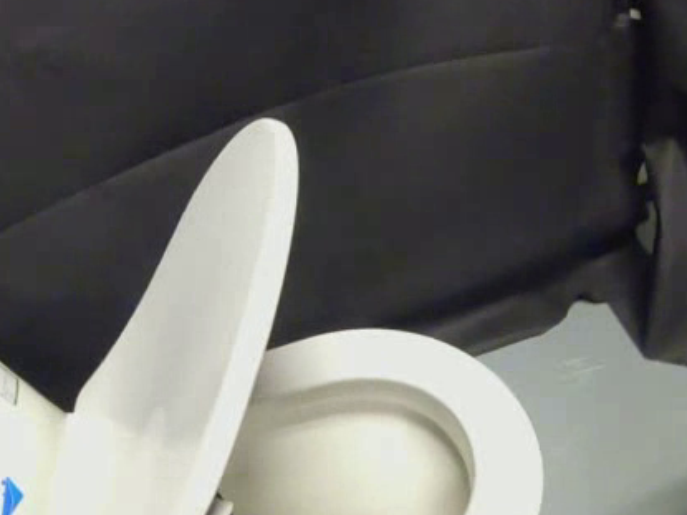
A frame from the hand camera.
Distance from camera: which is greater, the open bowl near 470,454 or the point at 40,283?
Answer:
the point at 40,283
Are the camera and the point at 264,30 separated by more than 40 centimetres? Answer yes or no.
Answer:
yes
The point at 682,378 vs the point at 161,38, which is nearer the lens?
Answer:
the point at 161,38
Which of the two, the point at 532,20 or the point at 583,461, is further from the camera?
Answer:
the point at 583,461
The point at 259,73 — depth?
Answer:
around 66.0 centimetres
